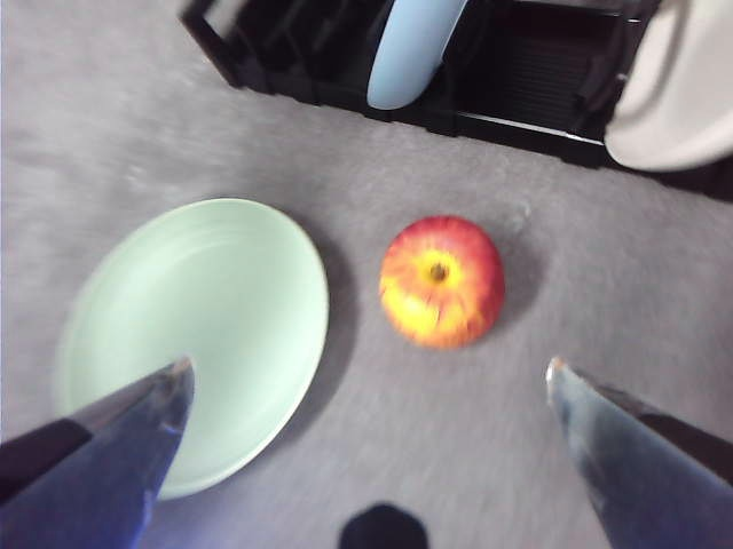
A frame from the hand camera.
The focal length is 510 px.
> Which of the empty green plate at pixel (196,336) and the red apple at pixel (443,283) is at the greater distance from the camera? Reply in plain English.
The empty green plate, I'd say.
> The spot at pixel (320,20) — depth? Report lengths in centimetres. Reply in plain English.
That's 39.1 centimetres.
> In this image, which is closer: the spot at pixel (439,201) or the grey table at pixel (641,287)? Reply in plain English.
The grey table at pixel (641,287) is closer.
> From the camera, how far is the spot at pixel (400,414)? Report lengths in centimetres. Reply in plain English.
About 30.7 centimetres from the camera.
> Based on this photo, what's the distance between the red apple at pixel (443,283) and the empty green plate at pixel (196,336)? Report lengths in centimetres. Reply in plain English.
19.6 centimetres or so.
> From the viewpoint of this shot, is the spot at pixel (702,40) under 20 centimetres away? (yes/no)
no
